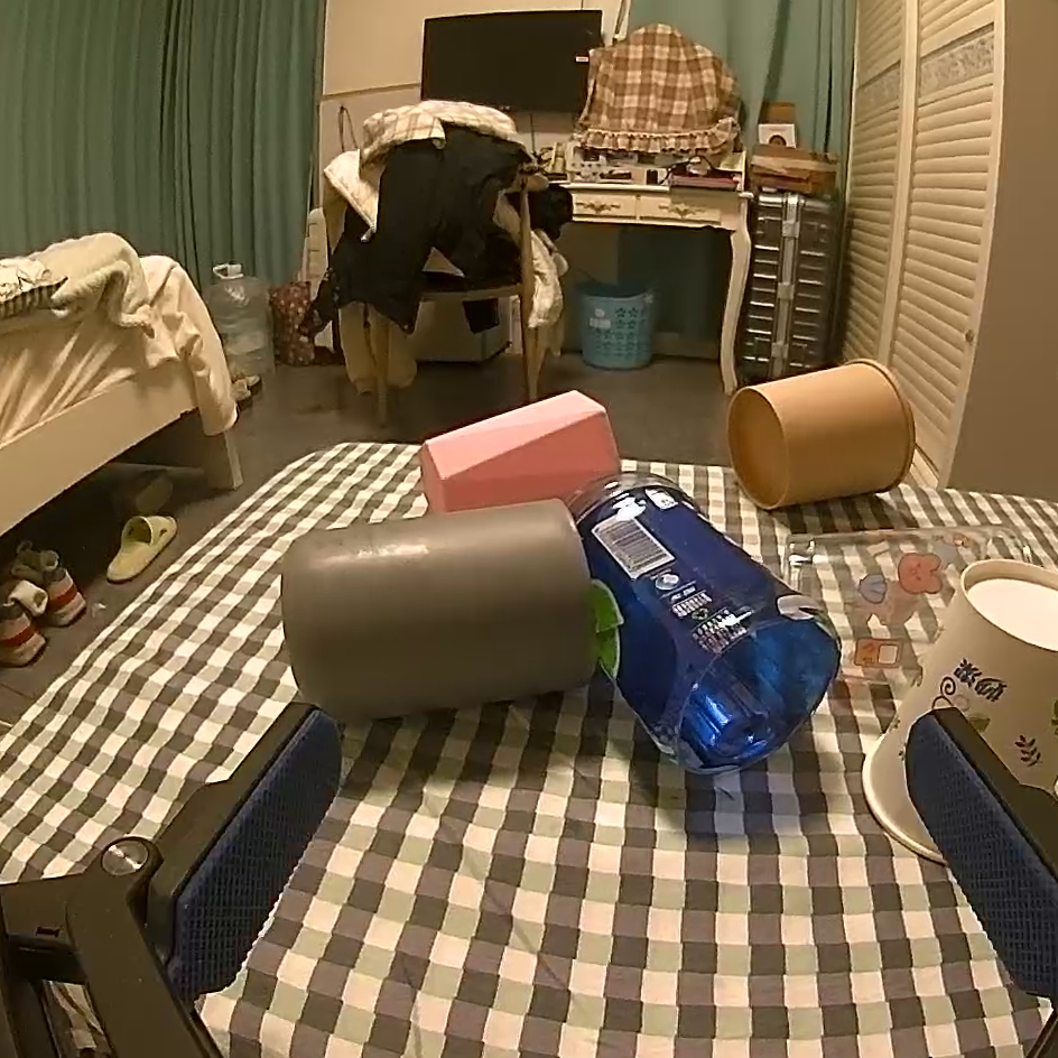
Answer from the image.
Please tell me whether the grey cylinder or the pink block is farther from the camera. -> pink block
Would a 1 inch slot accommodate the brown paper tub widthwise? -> No.
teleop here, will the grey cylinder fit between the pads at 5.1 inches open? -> Yes.
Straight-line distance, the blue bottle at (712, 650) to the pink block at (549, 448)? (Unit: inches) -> 7.4
